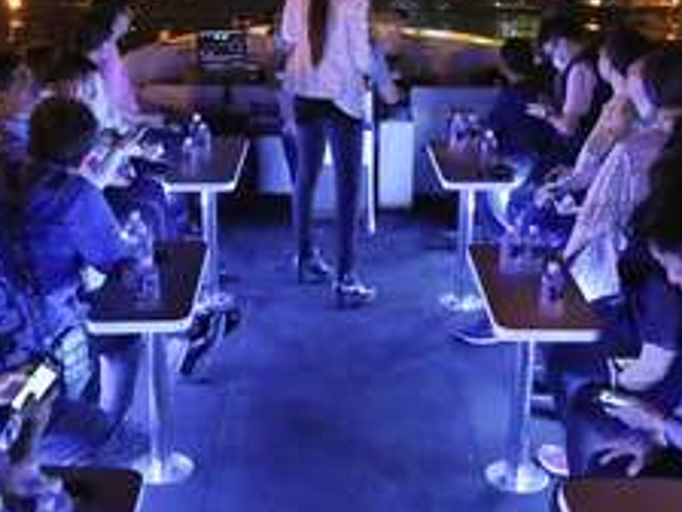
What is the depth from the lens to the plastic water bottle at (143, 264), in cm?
394.7
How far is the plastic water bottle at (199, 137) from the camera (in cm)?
590.0
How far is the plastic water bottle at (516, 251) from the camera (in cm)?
419.5
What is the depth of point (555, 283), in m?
3.842
